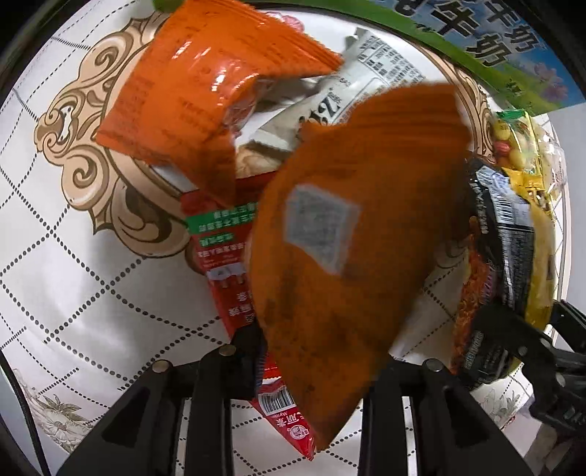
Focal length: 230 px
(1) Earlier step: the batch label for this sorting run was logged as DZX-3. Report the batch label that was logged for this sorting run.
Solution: The batch label logged was DZX-3.
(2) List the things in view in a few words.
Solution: Orange packets, red packet, dark and yellow packages, green-blue box, patterned cloth, black grippers.
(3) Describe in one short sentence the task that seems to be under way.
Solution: The gripper seems to be picking up or sorting packaged items on a patterned surface.
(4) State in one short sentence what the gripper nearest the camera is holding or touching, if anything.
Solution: It appears to be holding a shiny orange-brown packet with a pale square patch on it.
(5) How far would I have to move to get from pixel (192,235) to the red stick pack at (234,271) in a straight line? Report lengths in cm.
Solution: ~3 cm
(6) Camera-to-red stick pack at (234,271) range? Report lengths in cm.
Solution: ~11 cm
